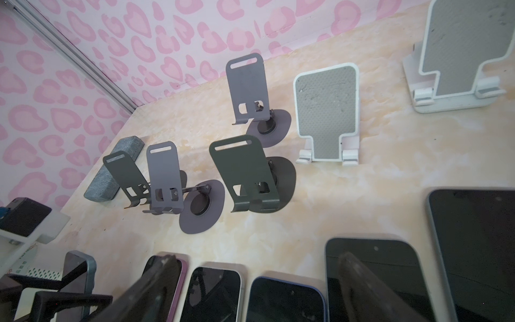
[request] With 40 millimetres more along my pointing direction, would I still be short of the purple phone near x=183, y=264?
[reply] Yes
[request] how far the black phone near x=389, y=257 from gripper fingers
I need it in millimeters.
[reply] About 127 millimetres from the black phone near x=389, y=257.
[request] Exercise: find the lateral displacement from the fingertips to the purple phone near x=183, y=264. I need it in millimeters.
[reply] About 93 millimetres to the left.
